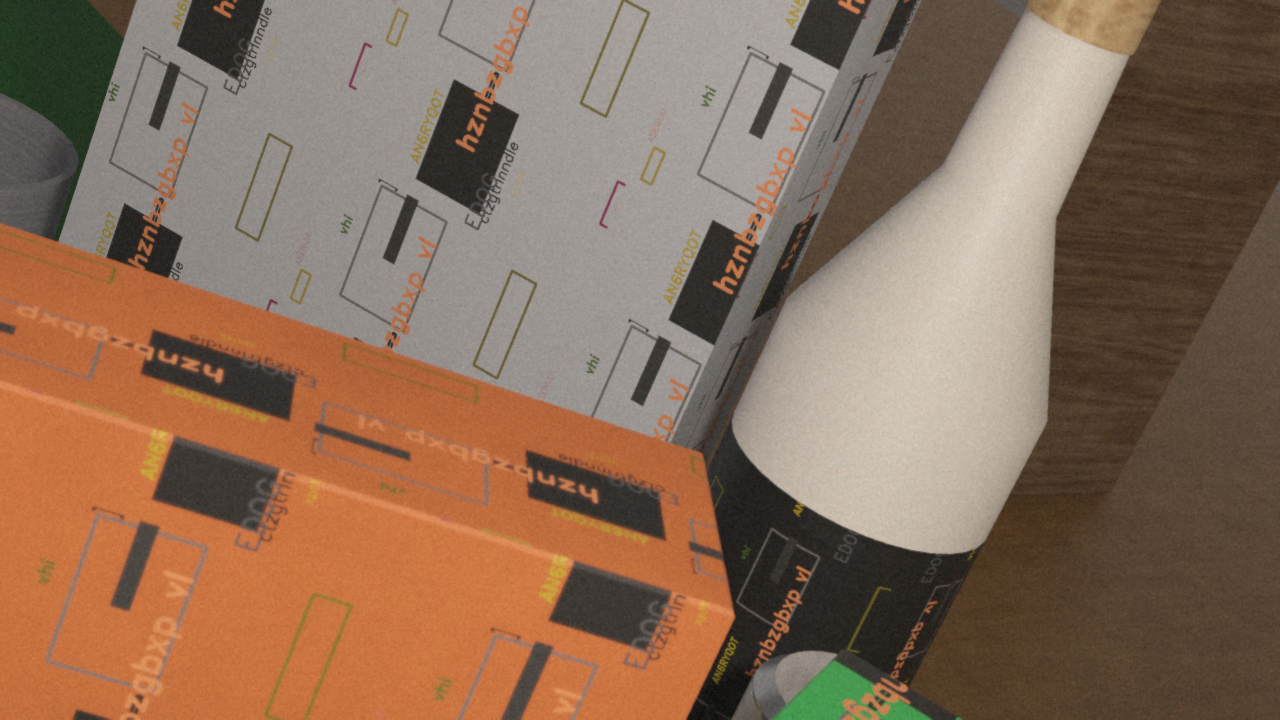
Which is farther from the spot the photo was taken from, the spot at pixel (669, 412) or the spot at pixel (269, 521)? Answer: The spot at pixel (669, 412) is further away.
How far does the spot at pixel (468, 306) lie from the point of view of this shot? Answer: Depth: 673 mm.
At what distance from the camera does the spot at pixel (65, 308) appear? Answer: Somewhere near 410 mm.
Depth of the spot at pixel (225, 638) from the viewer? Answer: Close to 402 mm.
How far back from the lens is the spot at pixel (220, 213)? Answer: About 697 mm.
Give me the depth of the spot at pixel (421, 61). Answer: About 661 mm from the camera.
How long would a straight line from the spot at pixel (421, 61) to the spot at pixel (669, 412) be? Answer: It comes to 119 mm.
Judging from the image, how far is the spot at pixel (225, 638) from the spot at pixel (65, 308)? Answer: Approximately 63 mm.
